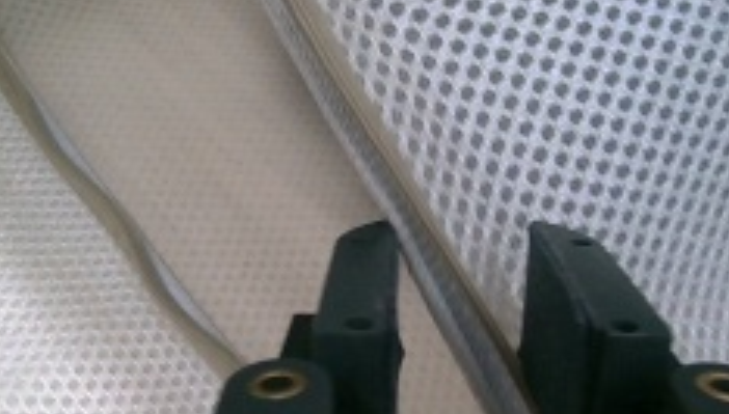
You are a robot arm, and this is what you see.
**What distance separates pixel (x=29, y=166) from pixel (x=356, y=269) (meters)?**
It comes to 0.151m.

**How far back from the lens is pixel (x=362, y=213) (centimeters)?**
Pixel (x=362, y=213) sits about 19.7cm away.

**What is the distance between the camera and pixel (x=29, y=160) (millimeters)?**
I'd say 207mm.

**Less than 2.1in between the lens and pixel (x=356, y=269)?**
No.

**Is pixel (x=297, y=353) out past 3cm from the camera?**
Yes.

